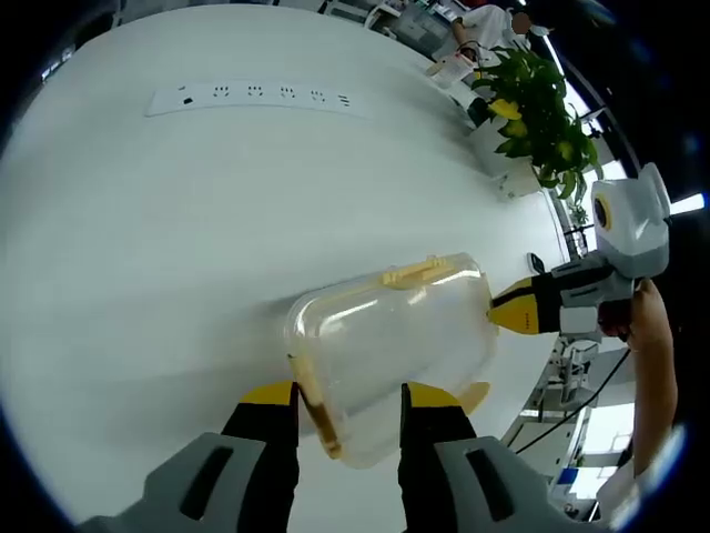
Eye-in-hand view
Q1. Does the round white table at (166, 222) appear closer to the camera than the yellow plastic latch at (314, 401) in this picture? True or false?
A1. False

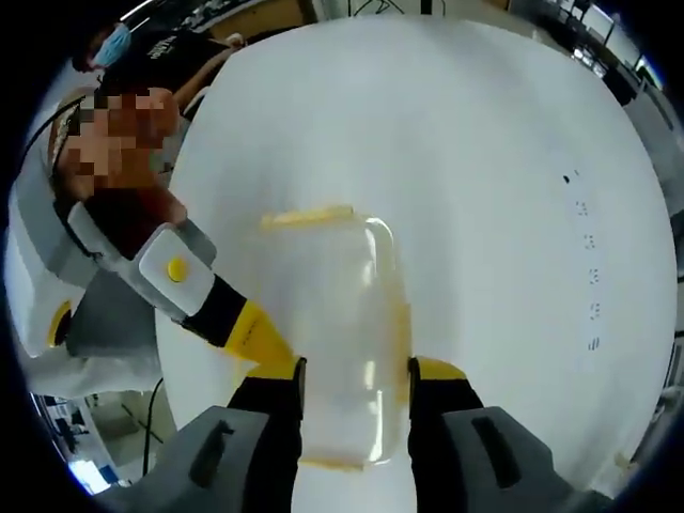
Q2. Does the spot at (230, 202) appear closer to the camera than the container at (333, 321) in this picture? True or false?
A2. False

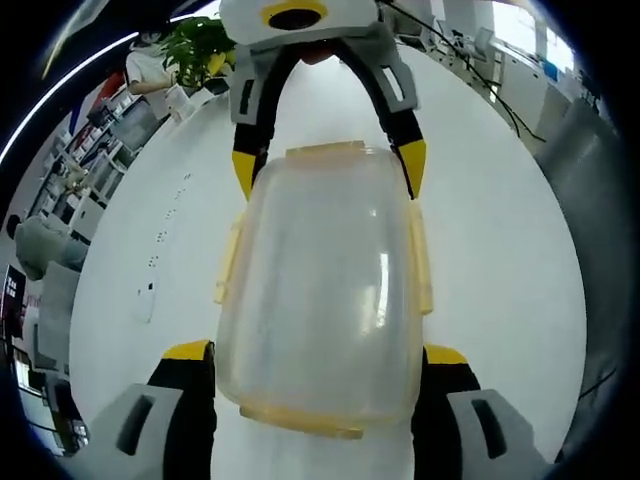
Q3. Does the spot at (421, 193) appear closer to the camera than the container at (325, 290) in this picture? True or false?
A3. False

